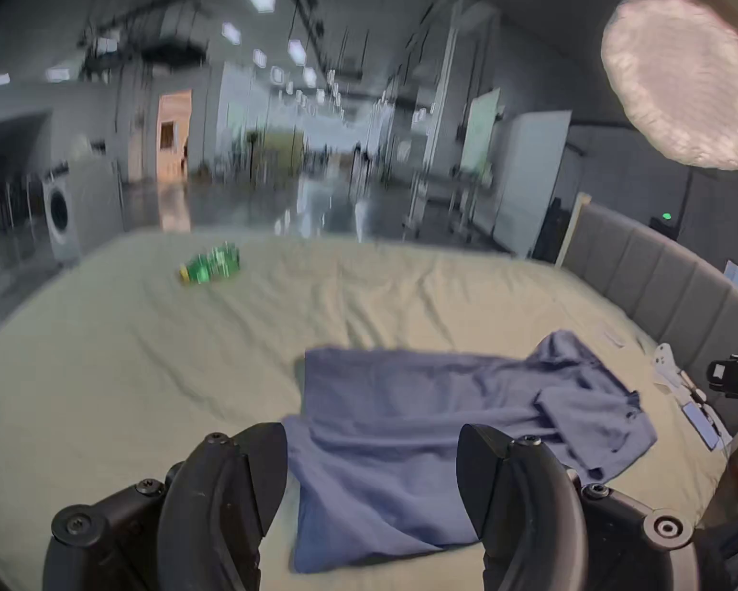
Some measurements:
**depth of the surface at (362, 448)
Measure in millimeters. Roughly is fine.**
287 mm

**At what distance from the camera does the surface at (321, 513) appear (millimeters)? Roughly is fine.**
209 mm

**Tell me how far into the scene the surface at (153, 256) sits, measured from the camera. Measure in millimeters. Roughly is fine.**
668 mm

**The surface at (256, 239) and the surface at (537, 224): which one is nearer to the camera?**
the surface at (256, 239)

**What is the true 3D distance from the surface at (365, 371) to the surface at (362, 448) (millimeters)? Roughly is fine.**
132 mm

